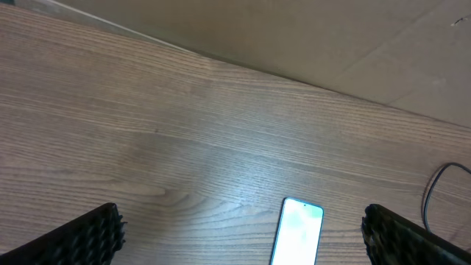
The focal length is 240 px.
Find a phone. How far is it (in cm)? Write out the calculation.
Location: (299, 225)
Edge pixels: (277, 230), (319, 238)
Span in pixels = √((319 − 277)² + (238 − 230)²) = 43 px
Real span ≈ 7.7 cm
Distance from the camera = focal length × real span / span in pixels = 240 × 7.7 / 43 = 43.0 cm
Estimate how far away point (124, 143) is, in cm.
39.6
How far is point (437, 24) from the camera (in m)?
0.28
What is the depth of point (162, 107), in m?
0.42
